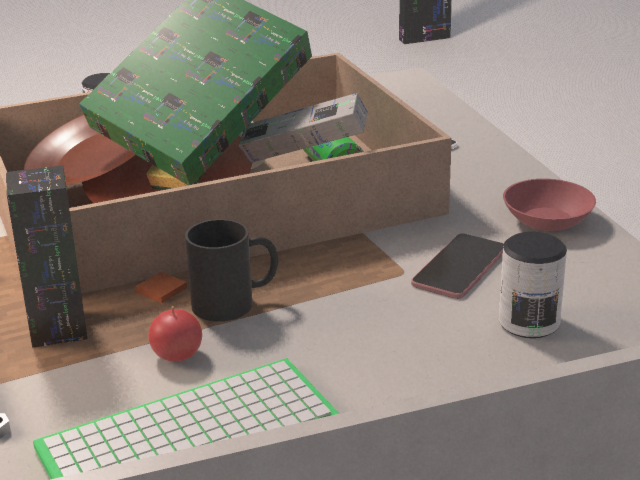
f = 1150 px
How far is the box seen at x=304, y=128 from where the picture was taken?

Its depth is about 5.3 ft.

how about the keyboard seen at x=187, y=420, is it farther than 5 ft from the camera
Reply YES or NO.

NO

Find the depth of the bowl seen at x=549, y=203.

Roughly 5.5 ft.

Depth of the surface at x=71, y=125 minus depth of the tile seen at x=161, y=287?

Roughly 0.9 ft farther from the camera.

